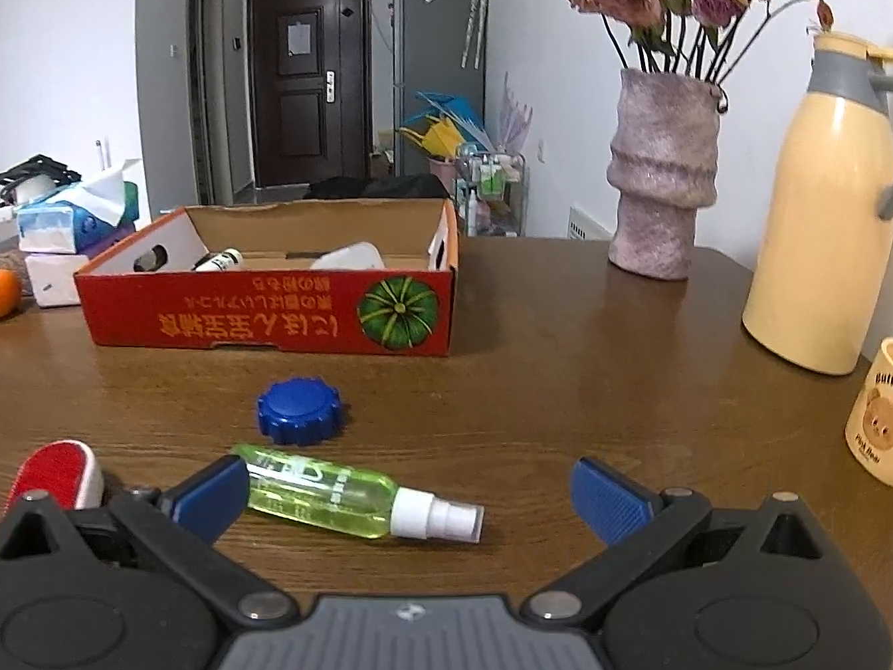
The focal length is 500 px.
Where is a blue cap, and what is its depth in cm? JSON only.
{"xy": [299, 411], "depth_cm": 28.6}
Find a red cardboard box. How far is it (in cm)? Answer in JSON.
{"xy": [272, 323], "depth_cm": 36.4}
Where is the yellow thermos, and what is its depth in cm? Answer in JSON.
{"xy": [830, 223], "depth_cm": 29.7}
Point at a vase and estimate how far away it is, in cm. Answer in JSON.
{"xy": [664, 177], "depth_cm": 46.2}
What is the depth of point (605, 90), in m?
1.15
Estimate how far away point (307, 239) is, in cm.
56.1
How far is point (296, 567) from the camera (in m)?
0.21
